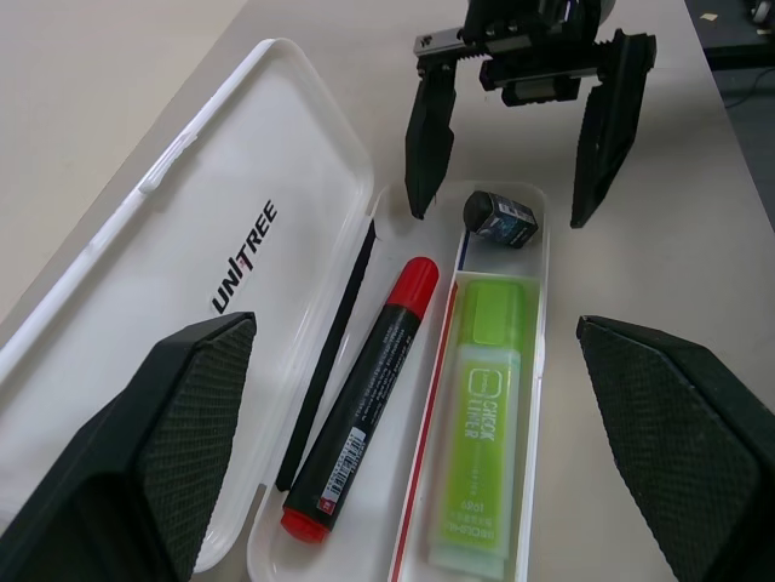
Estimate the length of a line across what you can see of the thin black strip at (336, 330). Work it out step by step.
True size ~ 15.3 cm
Opposite edges: (281, 490), (374, 221)
Apparent size = sqrt((374 - 281)**2 + (490 - 221)**2) = 285 px
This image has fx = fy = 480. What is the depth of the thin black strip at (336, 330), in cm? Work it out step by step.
Depth = focal length * true size / apparent size = 480 * 15.3 / 285 = 25.8 cm
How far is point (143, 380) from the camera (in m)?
0.067
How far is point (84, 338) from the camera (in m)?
0.154
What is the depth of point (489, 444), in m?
0.181
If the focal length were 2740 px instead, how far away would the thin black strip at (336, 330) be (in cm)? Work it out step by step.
Depth = focal length * true size / apparent size = 2740 * 15.3 / 285 = 147.1 cm
